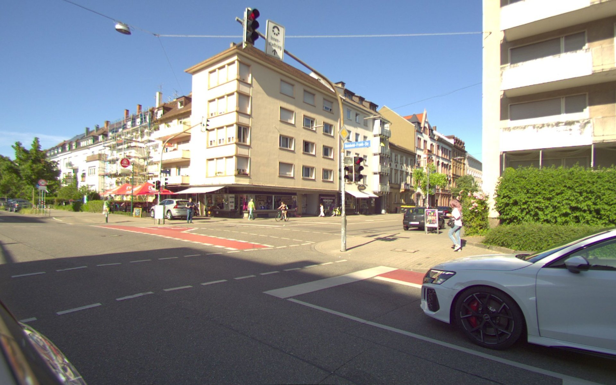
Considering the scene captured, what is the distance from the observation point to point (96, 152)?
5513 centimetres

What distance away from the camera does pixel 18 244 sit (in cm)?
1053

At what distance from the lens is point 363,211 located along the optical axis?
147 ft

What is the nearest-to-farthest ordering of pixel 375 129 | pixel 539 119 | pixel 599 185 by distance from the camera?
pixel 599 185, pixel 539 119, pixel 375 129

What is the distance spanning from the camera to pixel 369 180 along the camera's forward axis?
46925 millimetres

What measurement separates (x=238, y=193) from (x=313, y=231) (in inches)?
550

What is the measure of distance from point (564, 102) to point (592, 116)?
1.26m

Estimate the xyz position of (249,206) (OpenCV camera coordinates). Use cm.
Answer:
(-463, 128, 2756)

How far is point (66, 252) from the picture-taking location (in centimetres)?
890

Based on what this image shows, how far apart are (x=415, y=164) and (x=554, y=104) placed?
47.3 meters

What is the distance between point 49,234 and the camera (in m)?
14.1

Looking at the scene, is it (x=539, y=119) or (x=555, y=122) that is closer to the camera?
(x=555, y=122)

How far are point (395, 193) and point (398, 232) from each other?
118 feet

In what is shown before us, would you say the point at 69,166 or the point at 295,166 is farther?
the point at 69,166

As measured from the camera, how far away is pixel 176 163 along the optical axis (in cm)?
3736

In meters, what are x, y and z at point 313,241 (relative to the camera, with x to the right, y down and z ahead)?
(0.43, 2.10, 13.86)

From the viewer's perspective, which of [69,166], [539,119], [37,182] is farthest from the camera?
[69,166]

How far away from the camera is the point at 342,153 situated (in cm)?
4140

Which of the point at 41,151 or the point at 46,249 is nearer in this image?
the point at 46,249

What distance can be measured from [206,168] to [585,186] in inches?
1087

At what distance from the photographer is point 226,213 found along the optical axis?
29.7 m

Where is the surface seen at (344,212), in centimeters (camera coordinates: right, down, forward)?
(524, 264, 4066)

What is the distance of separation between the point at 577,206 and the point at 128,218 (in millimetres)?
30090
